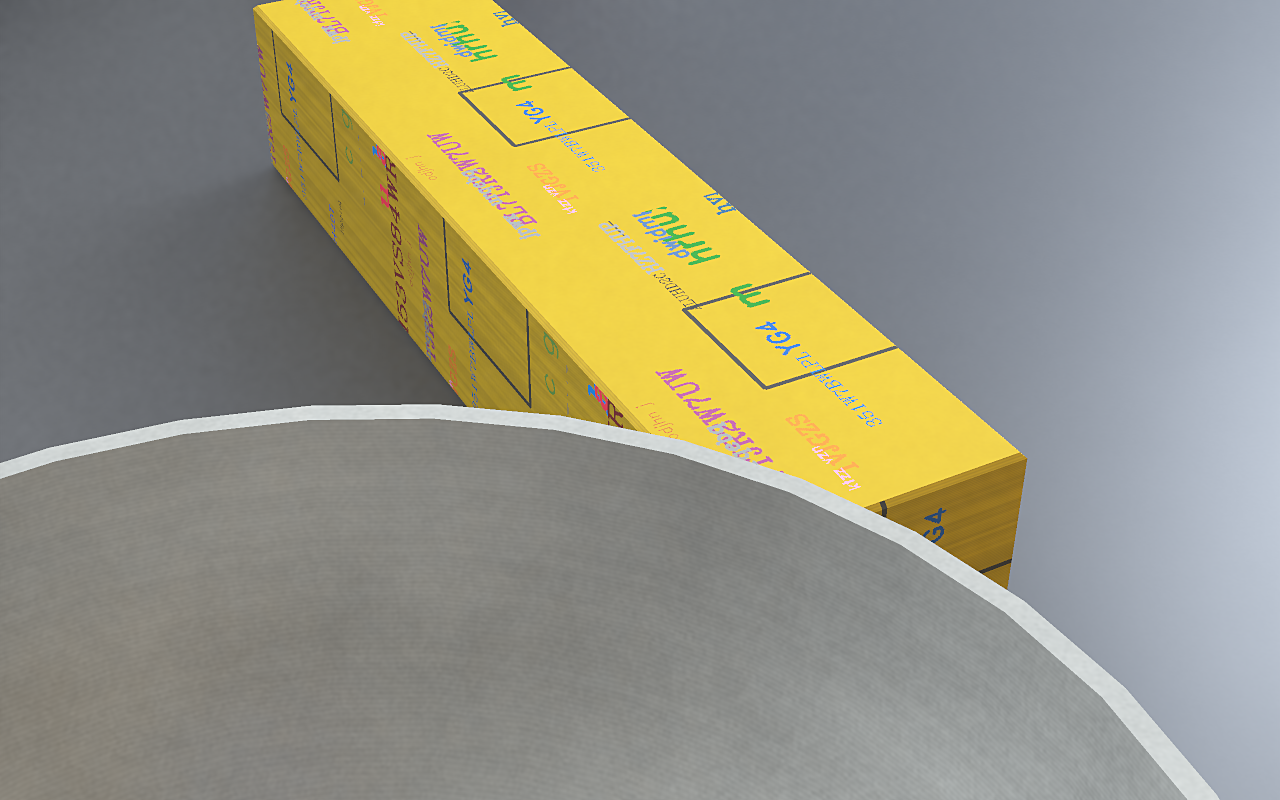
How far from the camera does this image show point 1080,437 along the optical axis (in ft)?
1.09

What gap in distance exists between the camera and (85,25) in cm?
46.8

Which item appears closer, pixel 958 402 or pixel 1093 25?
pixel 958 402

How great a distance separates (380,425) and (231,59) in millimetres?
244

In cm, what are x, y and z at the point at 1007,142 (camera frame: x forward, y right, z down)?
(42.0, 8.1, -5.7)

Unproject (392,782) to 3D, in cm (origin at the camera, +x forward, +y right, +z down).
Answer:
(24.0, -3.1, 4.8)

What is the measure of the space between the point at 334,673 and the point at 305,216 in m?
0.17

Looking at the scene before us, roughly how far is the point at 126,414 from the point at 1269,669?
7.67 inches

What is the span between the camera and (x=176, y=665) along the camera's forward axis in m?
0.24

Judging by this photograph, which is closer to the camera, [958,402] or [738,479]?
[738,479]

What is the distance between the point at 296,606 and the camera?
24.0cm

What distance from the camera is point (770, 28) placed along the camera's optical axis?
1.537 ft

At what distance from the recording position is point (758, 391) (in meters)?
0.28

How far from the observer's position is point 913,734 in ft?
0.71

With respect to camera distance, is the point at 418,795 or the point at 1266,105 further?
the point at 1266,105

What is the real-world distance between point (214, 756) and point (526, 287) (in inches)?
3.74

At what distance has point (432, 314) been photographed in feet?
1.11

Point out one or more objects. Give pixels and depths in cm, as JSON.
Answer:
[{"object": "box", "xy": [602, 266], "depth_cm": 30.6}]
